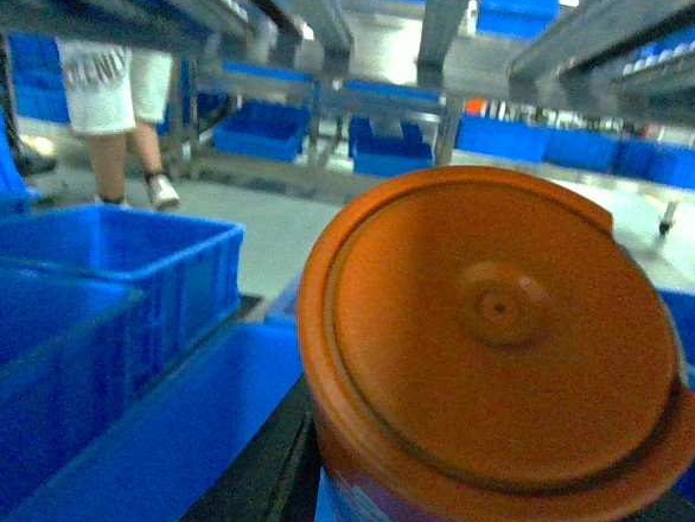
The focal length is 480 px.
**Say the depth of the point at (293, 435). Report lengths in metres. Round it. Leave out the unit.**
0.07

**Say the depth of the point at (478, 343). Report lengths in metres. Round it. Leave out the unit.**
0.06

**Say the depth of the point at (368, 279). Report lengths in metres. Round it. Leave out the unit.**
0.06

**Say the depth of the point at (348, 338). Report lengths in metres. Round it. Leave out the unit.**
0.06

**Say the depth of the point at (597, 104). Report lengths in metres. Round it. Leave out the unit.**
0.69

**Say the depth of the point at (289, 52). Report lengths in metres. Round it. Leave out the unit.**
0.79

**From where this photo was taken, how far away is the point at (50, 356) (metres)? Round it. Leave out the unit.**
0.39

**Distance from the point at (478, 343) to the point at (597, 104) (metres)? Round it. Leave out the unit.**
0.76

